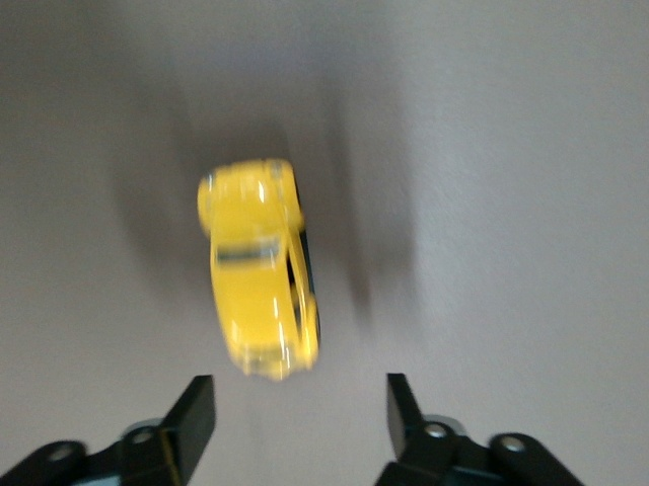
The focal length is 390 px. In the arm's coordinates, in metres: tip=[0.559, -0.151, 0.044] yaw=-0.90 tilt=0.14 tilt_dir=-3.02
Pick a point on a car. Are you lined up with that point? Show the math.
Car: pixel (261, 269)
Spot straight below the gripper: (311, 338)
Error right in the picture ≈ -0.016 m
Error up in the picture ≈ 0.051 m
Picture right, in the arm's axes = (cos(yaw), sin(yaw)) = (cos(-0.90), sin(-0.90)) = (0.622, -0.783)
Picture up, in the arm's axes = (-sin(yaw), cos(yaw)) = (0.783, 0.622)
Move = error right * picture right + error up * picture up = -0.016 * (0.622, -0.783) + 0.051 * (0.783, 0.622) = (0.030, 0.044) m
Goal = tip + move = (0.559, -0.151) + (0.030, 0.044) = (0.589, -0.107) m
Length of the move = sqrt(0.030^2 + 0.044^2) = 0.053 m
Lined up (within 0.02 m)? 0.053 >= 0.02, so no
